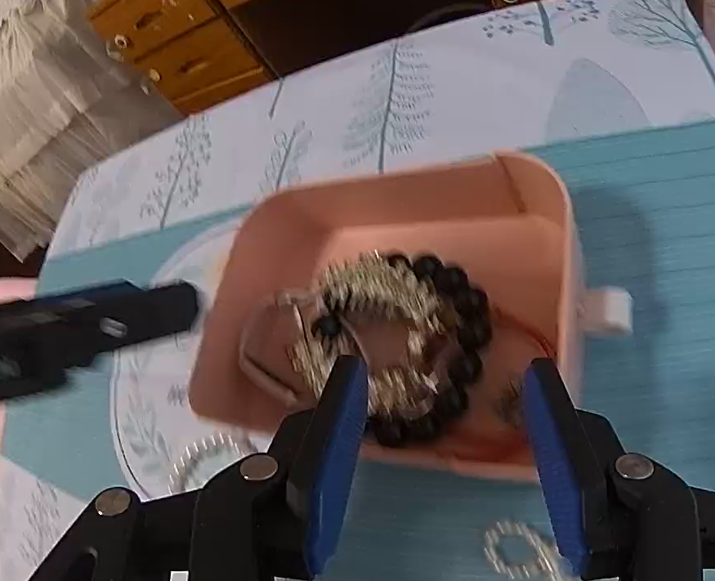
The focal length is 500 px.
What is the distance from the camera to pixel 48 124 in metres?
1.14

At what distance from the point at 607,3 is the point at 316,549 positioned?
36.2 centimetres

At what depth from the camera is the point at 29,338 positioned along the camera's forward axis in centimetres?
11.1

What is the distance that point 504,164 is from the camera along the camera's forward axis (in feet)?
0.68

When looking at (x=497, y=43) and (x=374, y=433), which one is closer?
(x=374, y=433)

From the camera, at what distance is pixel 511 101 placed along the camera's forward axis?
279 mm

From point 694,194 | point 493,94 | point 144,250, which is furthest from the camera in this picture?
point 144,250

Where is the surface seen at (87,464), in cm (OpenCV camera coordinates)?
(-21.4, 13.5, 33.4)

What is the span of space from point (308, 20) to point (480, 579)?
104.6 centimetres

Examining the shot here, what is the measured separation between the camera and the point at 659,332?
0.606 ft

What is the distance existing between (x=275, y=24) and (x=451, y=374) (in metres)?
0.96

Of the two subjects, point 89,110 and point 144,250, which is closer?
point 144,250

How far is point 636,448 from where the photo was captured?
0.17 m

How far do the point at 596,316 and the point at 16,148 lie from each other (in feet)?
5.51

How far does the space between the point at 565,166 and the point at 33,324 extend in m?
0.25

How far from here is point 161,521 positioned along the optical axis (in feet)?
0.26

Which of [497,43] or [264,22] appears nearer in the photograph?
[497,43]

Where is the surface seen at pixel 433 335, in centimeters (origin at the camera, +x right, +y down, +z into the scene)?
(3.3, 2.0, 22.0)

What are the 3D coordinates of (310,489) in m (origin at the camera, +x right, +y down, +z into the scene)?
(-0.009, 0.033, 0.078)

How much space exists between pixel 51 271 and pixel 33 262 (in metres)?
2.02

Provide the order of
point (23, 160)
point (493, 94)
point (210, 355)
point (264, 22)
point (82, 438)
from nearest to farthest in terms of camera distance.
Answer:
point (210, 355), point (493, 94), point (82, 438), point (264, 22), point (23, 160)

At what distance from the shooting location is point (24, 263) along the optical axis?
2.16m

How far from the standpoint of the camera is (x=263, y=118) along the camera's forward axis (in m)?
0.40
